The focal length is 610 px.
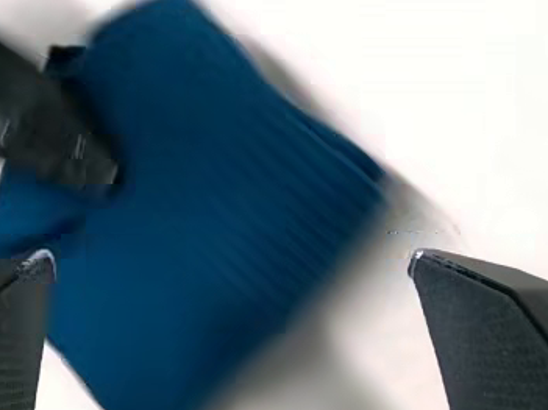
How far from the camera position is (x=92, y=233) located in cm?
16.2

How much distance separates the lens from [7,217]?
0.168 meters

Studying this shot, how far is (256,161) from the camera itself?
15.1cm

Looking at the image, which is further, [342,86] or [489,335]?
[342,86]

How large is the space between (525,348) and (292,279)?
2.77 inches

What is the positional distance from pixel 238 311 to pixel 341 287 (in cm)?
2.4

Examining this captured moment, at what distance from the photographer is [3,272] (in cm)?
8.2

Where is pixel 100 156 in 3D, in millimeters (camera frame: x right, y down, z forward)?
(-46, -13, 159)

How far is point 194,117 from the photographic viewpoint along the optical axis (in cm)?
15.9

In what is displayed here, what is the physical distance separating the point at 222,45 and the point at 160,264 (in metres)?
0.061

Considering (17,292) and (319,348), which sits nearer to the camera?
(17,292)

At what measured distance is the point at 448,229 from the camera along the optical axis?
5.53 inches

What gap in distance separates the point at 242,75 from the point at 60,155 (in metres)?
0.052

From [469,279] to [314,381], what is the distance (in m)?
0.059

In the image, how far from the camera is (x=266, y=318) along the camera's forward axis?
142mm

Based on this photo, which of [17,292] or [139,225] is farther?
[139,225]

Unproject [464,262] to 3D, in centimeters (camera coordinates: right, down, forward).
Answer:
(3.0, 0.9, 10.1)

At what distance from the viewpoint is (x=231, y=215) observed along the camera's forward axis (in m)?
0.148

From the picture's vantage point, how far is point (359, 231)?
0.144 metres

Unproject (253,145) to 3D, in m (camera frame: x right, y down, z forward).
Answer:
(-0.005, -0.015, 0.152)

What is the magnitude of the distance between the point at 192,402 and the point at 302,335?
3.0 centimetres
